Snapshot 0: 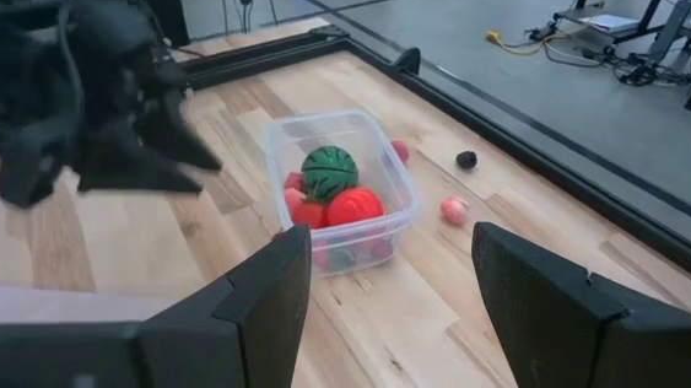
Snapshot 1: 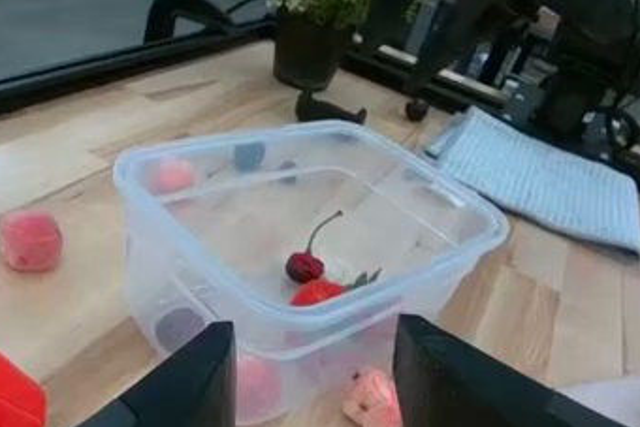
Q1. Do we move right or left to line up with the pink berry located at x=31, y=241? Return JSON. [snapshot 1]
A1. {"estimate": "left"}

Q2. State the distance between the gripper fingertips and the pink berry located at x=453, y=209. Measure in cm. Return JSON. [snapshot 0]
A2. {"estimate_cm": 33.6}

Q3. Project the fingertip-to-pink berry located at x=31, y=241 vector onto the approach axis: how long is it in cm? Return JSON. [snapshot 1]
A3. {"estimate_cm": 18.7}

